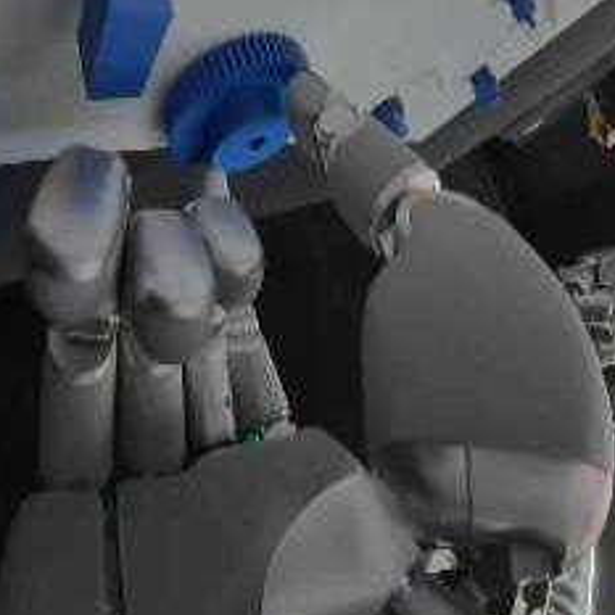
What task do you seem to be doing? Grasping a blue gear
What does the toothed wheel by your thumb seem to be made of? It seems to be made of blue plastic.
At what distance from the camera does pixel [479, 38] appear? (Unit: centimetres) 18.1 centimeters
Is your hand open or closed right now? My hand is partly closed, with the thumb and a finger pinching in toward each other.
Along the viewing direction, how far away is pixel [275, 9]? (Unit: centimetres) 9.6 centimeters
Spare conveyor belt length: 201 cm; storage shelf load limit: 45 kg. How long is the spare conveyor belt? 201 cm
How far is the blue block at [122, 6] from me, looking through this camera? (Unit: centimetres) 4.3 centimeters
